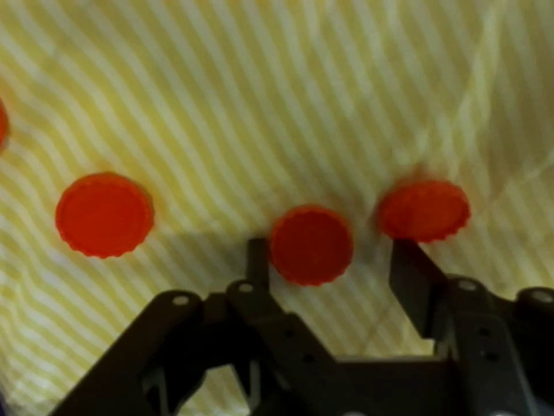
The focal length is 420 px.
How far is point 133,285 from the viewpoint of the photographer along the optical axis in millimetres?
164

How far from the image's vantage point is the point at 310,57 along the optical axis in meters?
0.134

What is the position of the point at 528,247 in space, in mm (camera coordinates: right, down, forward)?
(98, 15, 170)

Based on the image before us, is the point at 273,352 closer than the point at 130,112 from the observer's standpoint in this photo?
Yes

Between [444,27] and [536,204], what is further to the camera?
[536,204]

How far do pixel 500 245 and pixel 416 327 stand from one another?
0.055m

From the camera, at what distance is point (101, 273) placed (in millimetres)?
160

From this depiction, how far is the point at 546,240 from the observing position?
168mm

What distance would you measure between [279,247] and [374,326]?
6.0 centimetres

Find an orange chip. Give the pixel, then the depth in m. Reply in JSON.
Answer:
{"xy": [311, 248], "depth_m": 0.159}

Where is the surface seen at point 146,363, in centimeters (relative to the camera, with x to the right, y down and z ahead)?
(-2.9, 3.4, 9.2)

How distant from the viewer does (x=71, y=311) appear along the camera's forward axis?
0.544 feet

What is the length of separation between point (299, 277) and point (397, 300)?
1.49 inches

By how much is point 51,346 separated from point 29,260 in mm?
42

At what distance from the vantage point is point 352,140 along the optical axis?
0.482 ft

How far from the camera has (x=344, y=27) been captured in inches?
5.15

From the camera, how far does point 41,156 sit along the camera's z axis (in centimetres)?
13.7

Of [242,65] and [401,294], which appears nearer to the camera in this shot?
[242,65]
